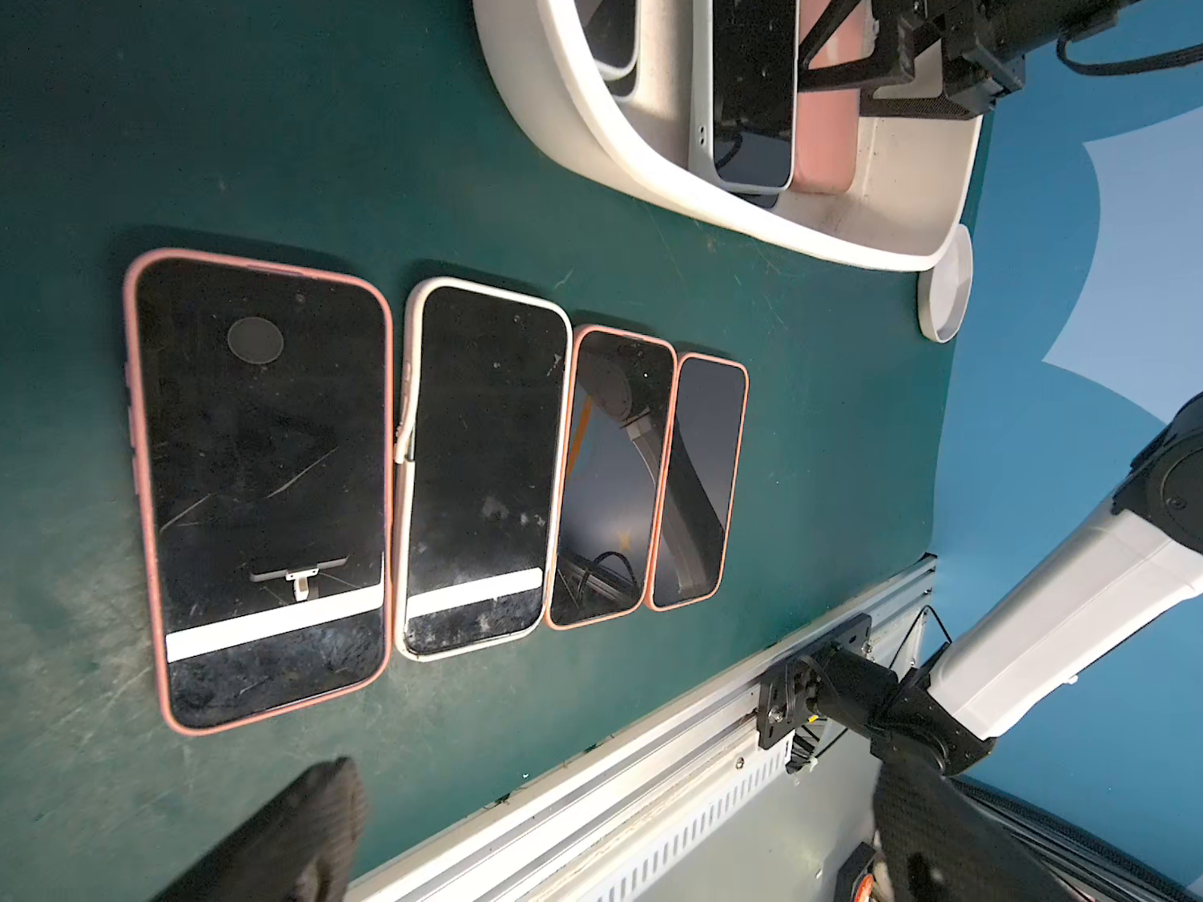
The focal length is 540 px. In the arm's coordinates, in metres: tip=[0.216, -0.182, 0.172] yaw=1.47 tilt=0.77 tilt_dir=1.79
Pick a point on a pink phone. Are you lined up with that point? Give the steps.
Pink phone: at (826, 140)
Spot straight below the gripper: (349, 518)
Gap right in the picture ≈ 0.315 m
Gap up in the picture ≈ 0.173 m
Picture right, in the arm's axes = (cos(yaw), sin(yaw)) = (cos(1.47), sin(1.47)) = (0.101, 0.995)
Picture up, in the arm's axes = (-sin(yaw), cos(yaw)) = (-0.995, 0.101)
Move = gap right * picture right + gap up * picture up = 0.315 * (0.101, 0.995) + 0.173 * (-0.995, 0.101) = (-0.140, 0.331) m
New position = tip + move = (0.216, -0.182) + (-0.140, 0.331) = (0.076, 0.149) m
Distance to move = sqrt((-0.140)^2 + 0.331^2) = 0.359 m
Lined up (within 0.02 m)? 0.359 >= 0.02, so no
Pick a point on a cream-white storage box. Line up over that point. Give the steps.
Cream-white storage box: at (570, 106)
Spot straight below the gripper: (349, 518)
Gap right in the picture ≈ 0.060 m
Gap up in the picture ≈ 0.129 m
Picture right, in the arm's axes = (cos(yaw), sin(yaw)) = (cos(1.47), sin(1.47)) = (0.101, 0.995)
Picture up, in the arm's axes = (-sin(yaw), cos(yaw)) = (-0.995, 0.101)
Move = gap right * picture right + gap up * picture up = 0.060 * (0.101, 0.995) + 0.129 * (-0.995, 0.101) = (-0.122, 0.073) m
New position = tip + move = (0.216, -0.182) + (-0.122, 0.073) = (0.094, -0.109) m
Distance to move = sqrt((-0.122)^2 + 0.073^2) = 0.142 m
Lined up already (within 0.02 m)? 0.142 >= 0.02, so no
